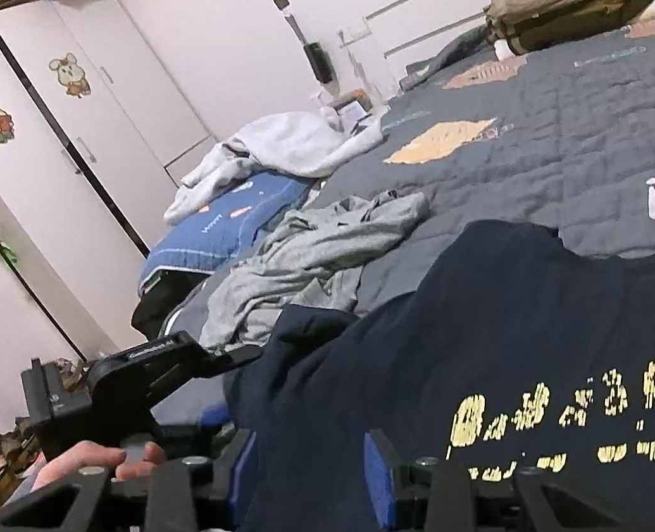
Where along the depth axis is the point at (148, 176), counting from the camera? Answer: 2.133 meters
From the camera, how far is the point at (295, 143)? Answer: 1.165 meters
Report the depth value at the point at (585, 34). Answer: 1.042 meters
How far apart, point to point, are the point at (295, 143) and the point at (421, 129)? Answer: 0.335 meters
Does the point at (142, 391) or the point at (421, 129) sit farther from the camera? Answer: the point at (421, 129)
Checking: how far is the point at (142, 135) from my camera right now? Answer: 2.140 meters
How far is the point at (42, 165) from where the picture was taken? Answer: 1.727 meters
